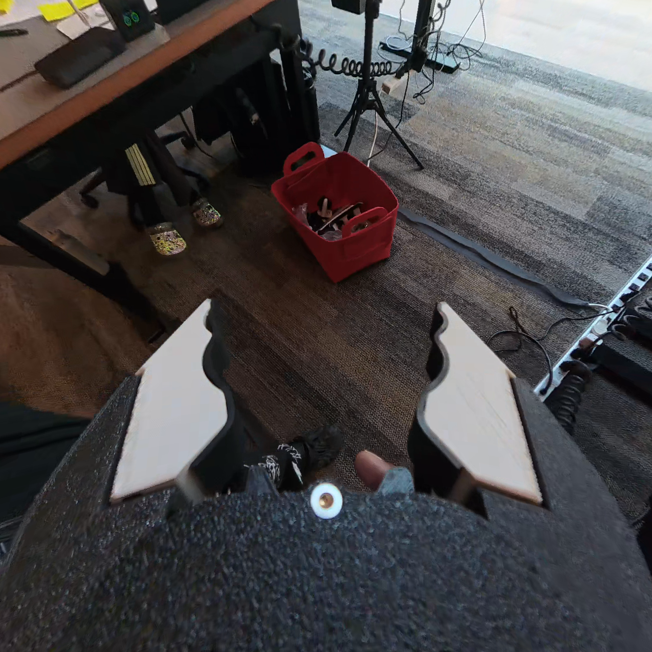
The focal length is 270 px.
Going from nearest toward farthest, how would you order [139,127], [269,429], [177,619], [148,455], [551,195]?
1. [177,619]
2. [148,455]
3. [139,127]
4. [269,429]
5. [551,195]

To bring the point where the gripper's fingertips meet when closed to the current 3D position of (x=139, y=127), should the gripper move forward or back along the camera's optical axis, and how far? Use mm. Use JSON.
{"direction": "forward", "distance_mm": 497}

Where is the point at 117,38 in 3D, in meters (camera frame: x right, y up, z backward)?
(-0.415, 0.573, -0.544)

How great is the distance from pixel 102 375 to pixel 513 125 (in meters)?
2.31

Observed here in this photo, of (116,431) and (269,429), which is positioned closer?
(116,431)

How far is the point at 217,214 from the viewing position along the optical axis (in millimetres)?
1322

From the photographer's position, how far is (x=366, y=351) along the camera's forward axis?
1.06 meters

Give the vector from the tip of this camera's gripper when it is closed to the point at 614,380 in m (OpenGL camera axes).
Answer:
(0.989, -0.202, -0.784)

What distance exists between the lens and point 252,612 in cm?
4.0

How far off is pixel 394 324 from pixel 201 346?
1.04 meters

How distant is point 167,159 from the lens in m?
1.06

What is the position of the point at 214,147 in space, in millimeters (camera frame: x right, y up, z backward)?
(-652, 1037, -1593)

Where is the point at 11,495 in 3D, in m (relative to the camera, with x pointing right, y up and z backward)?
(-0.266, -0.144, -0.232)

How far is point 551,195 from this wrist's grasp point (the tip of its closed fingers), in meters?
1.62

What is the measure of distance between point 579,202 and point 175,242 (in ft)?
5.65

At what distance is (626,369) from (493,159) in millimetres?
1093

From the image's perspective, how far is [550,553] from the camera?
0.05 metres

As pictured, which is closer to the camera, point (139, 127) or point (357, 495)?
point (357, 495)

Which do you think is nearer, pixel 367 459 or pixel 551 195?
pixel 367 459

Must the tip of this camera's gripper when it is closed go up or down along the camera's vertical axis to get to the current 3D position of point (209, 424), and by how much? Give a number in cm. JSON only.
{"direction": "down", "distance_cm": 4.0}

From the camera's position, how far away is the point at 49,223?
148.5 centimetres

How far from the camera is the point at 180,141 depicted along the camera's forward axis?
62.93 inches

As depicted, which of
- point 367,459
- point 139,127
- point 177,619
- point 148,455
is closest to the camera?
point 177,619

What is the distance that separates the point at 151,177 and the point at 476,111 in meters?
1.68

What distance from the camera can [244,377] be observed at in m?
1.06

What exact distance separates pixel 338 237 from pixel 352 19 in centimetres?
212.5

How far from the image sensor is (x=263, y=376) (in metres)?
1.06
